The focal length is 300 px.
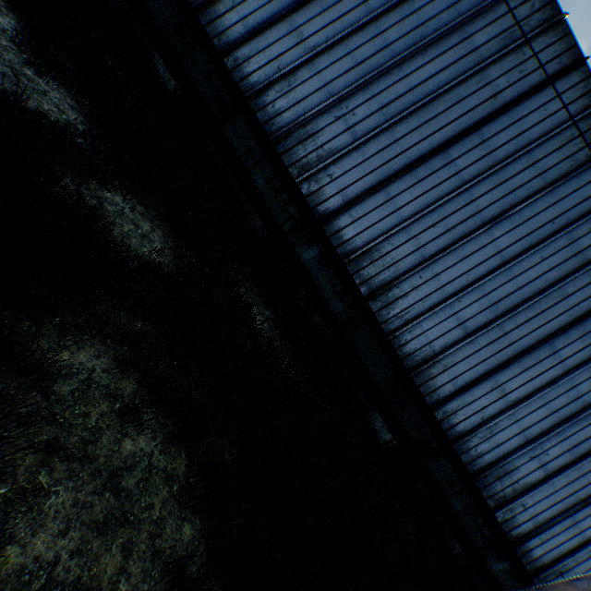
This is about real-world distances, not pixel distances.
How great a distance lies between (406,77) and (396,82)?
351mm

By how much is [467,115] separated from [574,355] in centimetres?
862

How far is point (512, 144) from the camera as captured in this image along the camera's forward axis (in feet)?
30.6

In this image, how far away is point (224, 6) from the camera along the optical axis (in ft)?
28.8

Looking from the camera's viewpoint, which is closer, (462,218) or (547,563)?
(462,218)

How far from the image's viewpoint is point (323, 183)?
9258 mm

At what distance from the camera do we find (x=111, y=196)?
4.48m

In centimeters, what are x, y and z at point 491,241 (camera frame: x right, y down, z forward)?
(634, -175, 955)

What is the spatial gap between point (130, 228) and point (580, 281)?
13.0 m

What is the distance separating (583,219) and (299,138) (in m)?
9.40

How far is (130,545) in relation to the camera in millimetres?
2371

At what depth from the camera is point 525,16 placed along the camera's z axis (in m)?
9.05

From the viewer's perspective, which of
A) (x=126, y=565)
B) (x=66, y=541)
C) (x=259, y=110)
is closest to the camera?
(x=66, y=541)

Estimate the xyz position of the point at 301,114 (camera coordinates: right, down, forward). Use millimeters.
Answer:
(184, -5575, 9078)

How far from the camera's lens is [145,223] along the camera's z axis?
16.1 feet

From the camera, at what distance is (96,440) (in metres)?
2.55

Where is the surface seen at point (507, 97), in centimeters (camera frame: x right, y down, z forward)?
(662, -618, 923)

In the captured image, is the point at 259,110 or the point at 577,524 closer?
the point at 259,110

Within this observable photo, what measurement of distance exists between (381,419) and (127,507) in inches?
347

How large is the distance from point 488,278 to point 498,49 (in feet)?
23.1

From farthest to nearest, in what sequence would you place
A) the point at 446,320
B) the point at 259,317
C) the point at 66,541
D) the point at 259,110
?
1. the point at 446,320
2. the point at 259,110
3. the point at 259,317
4. the point at 66,541

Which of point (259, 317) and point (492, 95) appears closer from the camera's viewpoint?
point (259, 317)

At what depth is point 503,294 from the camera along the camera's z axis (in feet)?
31.8
